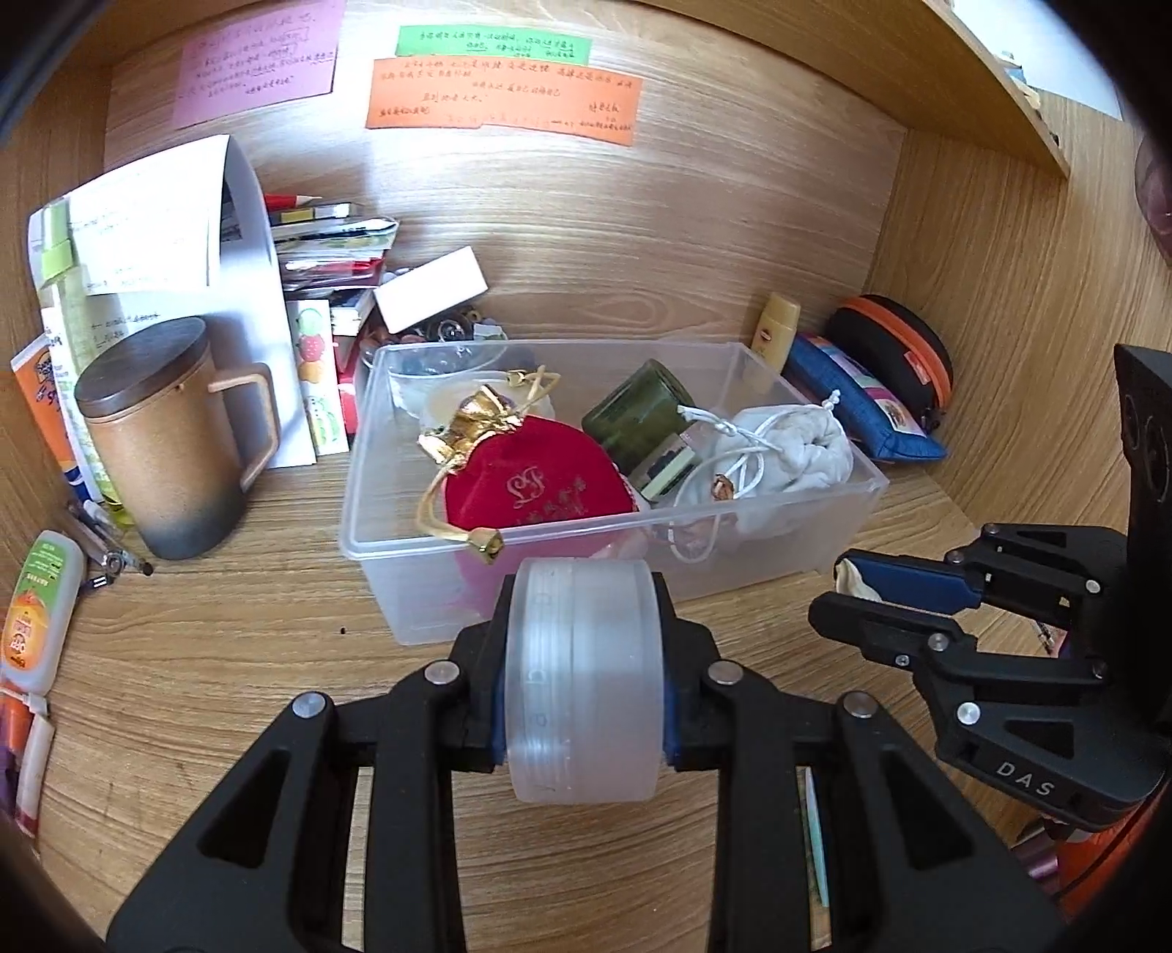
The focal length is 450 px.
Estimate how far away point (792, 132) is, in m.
0.30
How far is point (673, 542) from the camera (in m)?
0.18
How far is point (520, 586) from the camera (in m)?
0.09
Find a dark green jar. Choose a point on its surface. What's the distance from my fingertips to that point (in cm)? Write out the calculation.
Where the fingertips would meet: pixel (585, 590), depth ≈ 13.1 cm
Dark green jar: pixel (636, 418), depth ≈ 22.7 cm
Forward = object depth - fingertip depth = 22.7 - 13.1 = 9.6 cm
Right of the fingertips ≈ 2.6 cm
Down from the fingertips ≈ -6.3 cm
Straight-line distance = sqrt(forward^2 + right^2 + down^2) = sqrt(9.6^2 + 2.6^2 + (-6.3)^2) = 11.8 cm
